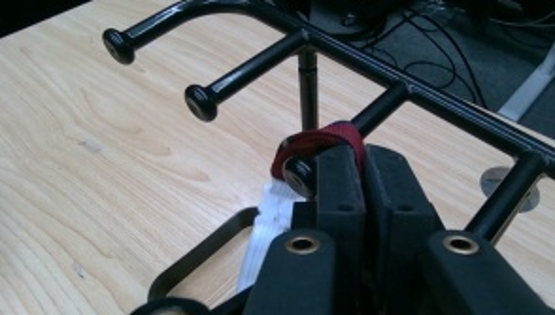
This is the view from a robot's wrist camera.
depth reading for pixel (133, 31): 6.1 inches
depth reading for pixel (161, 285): 10.5 inches
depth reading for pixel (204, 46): 19.4 inches
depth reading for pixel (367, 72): 5.4 inches
